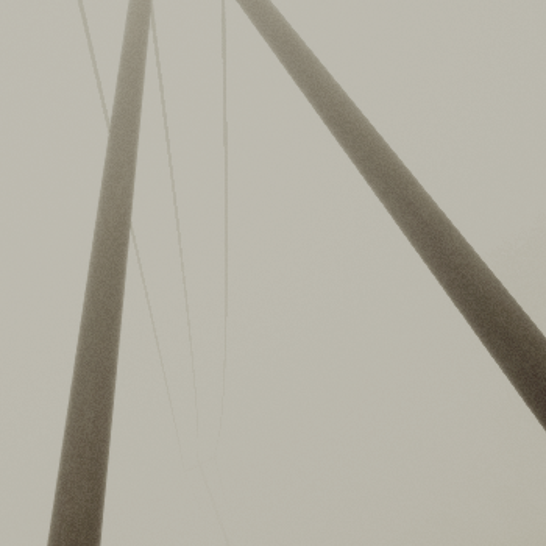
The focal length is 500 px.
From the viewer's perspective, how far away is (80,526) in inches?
94.7

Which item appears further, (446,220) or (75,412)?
(446,220)

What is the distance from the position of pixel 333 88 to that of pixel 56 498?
3.16m

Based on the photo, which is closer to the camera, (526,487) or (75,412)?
(75,412)

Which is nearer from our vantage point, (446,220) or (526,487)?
(446,220)

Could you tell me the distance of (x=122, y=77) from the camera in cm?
394

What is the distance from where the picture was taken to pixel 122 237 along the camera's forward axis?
3.23 meters

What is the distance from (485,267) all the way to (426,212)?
1.44ft

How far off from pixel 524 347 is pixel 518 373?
0.44ft

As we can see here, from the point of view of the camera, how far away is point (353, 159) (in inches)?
138

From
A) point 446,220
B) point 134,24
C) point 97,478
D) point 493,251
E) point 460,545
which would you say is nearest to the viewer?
point 97,478

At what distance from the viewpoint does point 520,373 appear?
2.72 meters

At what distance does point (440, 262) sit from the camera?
3016mm

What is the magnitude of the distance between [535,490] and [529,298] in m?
32.9

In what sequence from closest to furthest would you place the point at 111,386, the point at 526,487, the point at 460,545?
the point at 111,386
the point at 460,545
the point at 526,487

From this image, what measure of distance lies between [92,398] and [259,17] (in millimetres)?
3414

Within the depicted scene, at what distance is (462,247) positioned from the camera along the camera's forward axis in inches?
118

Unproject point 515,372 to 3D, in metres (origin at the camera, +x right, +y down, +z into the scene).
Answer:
(1.16, 0.46, 2.74)

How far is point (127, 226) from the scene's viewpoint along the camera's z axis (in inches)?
130
